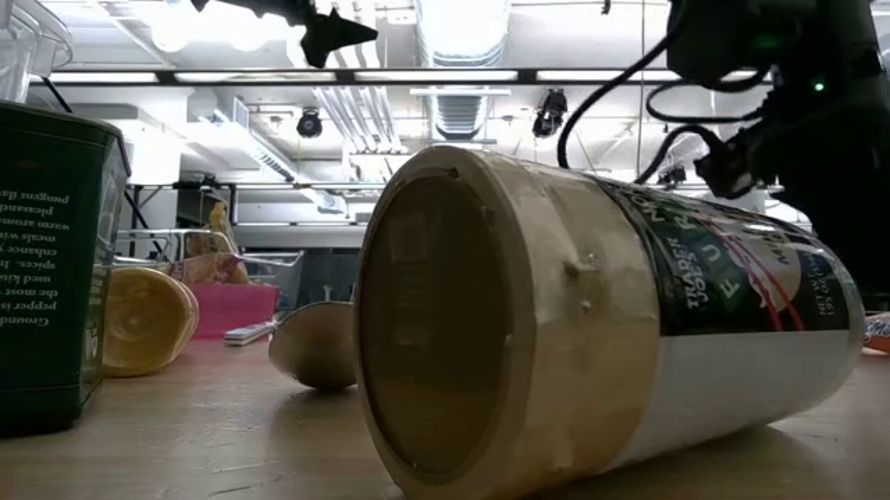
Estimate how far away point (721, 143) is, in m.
0.321
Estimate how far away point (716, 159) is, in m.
0.323
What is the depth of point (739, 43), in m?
0.274
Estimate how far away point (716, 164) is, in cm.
32.3
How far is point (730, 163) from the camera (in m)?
0.317
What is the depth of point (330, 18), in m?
0.576
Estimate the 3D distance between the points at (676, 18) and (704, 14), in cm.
2.6
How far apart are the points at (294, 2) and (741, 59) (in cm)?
48.1
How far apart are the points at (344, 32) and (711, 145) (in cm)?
44.5
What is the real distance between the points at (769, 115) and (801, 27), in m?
0.057
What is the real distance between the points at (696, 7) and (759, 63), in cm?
5.6
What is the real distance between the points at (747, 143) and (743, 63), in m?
0.056
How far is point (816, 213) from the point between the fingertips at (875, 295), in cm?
7.4
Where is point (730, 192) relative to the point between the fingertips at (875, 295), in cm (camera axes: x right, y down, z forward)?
-5.2, -7.4, 6.5
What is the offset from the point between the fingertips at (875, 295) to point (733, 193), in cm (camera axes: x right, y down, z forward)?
-4.6, -7.3, 7.0
